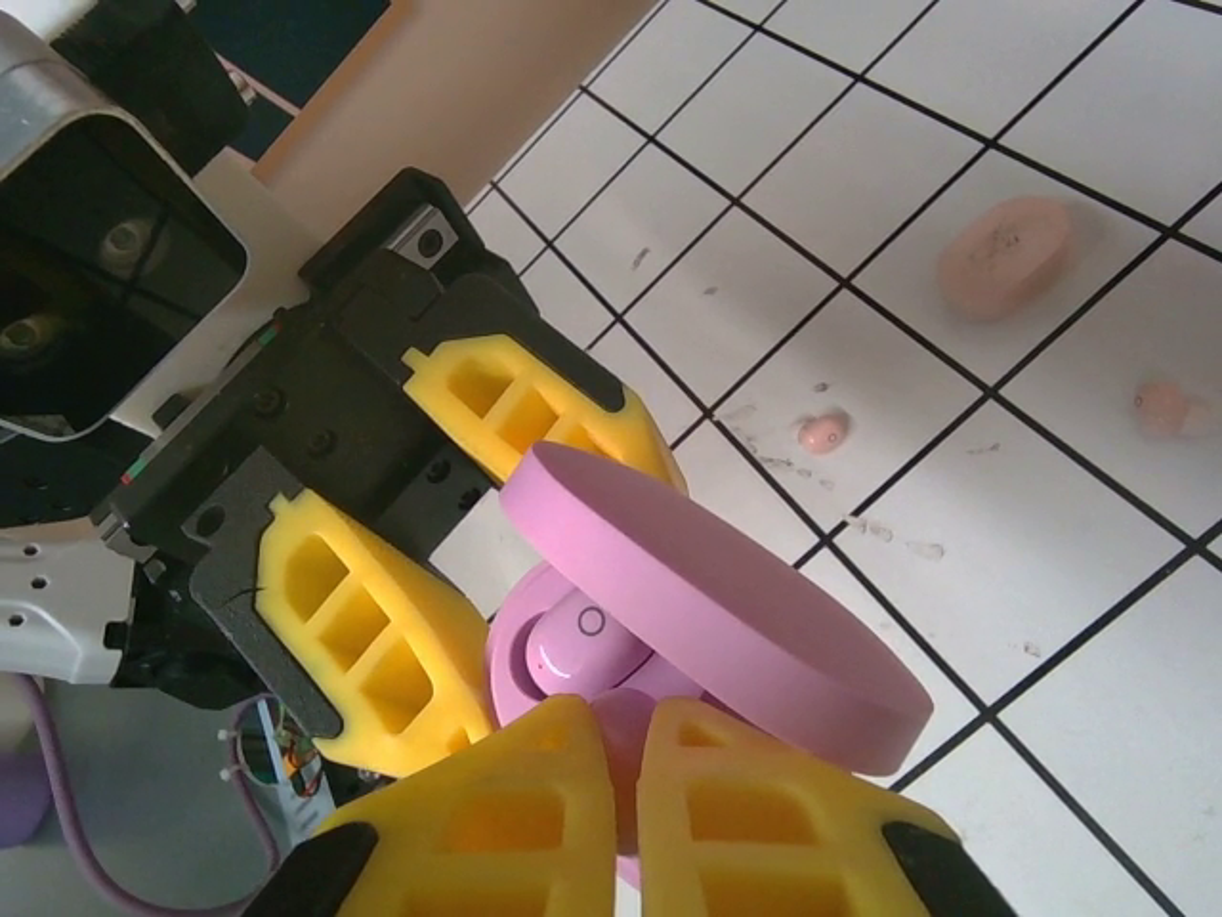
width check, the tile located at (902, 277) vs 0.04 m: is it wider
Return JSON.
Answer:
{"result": true}
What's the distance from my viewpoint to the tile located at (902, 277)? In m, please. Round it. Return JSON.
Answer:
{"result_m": 0.39}
